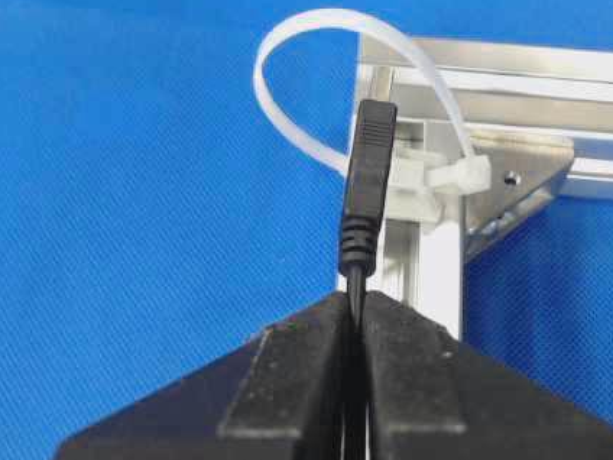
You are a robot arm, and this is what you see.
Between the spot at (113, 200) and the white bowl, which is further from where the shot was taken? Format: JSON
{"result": null}
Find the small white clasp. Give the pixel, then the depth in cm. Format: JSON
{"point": [459, 175], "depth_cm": 21.3}
